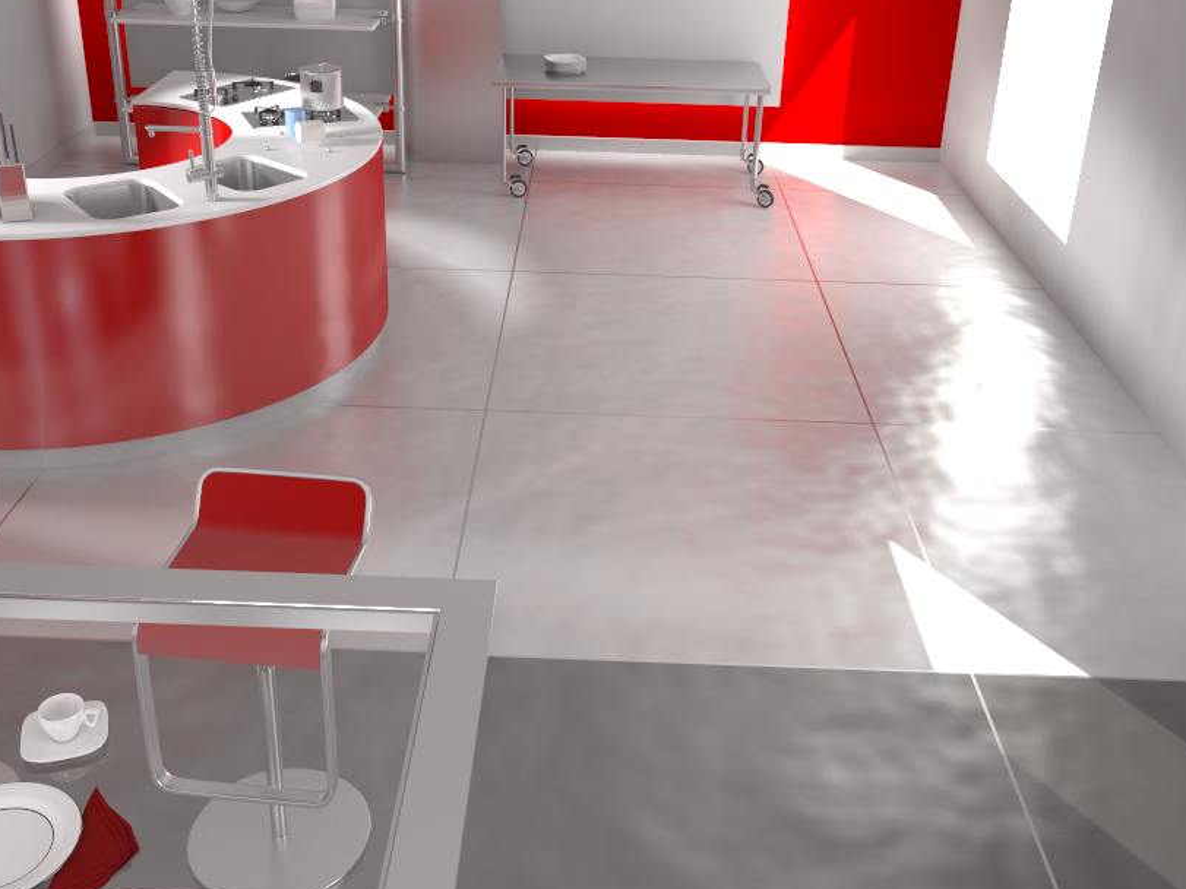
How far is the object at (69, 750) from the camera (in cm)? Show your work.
Edges: (20, 742), (108, 725)
Real size ~ 13.1 cm
Apparent size = sqrt((108 - 20)**2 + (742 - 725)**2) = 90 px
Focal length ~ 1300 px
Distance from the camera = focal length * real size / apparent size = 1300 * 13.1 / 90 = 189.2 cm
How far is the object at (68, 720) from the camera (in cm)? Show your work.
Edges: (37, 711), (99, 711)
Real size ~ 8.9 cm
Apparent size = 99 - 37 = 62 px
Distance from the camera = focal length * real size / apparent size = 1300 * 8.9 / 62 = 186.6 cm
